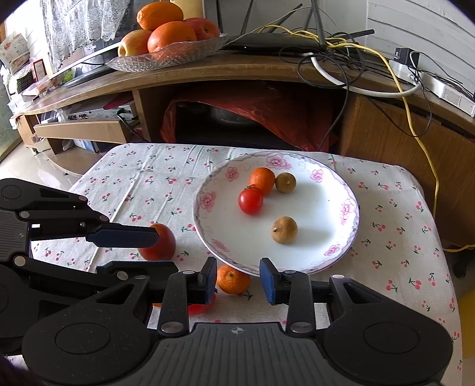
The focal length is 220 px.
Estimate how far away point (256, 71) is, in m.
0.274
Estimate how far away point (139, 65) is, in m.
0.283
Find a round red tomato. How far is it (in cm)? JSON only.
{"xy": [164, 249], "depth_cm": 20.8}
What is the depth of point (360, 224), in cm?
24.1
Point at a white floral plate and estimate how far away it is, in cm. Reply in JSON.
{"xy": [322, 204], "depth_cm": 25.7}
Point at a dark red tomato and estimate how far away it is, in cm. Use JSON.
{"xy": [249, 200], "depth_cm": 24.5}
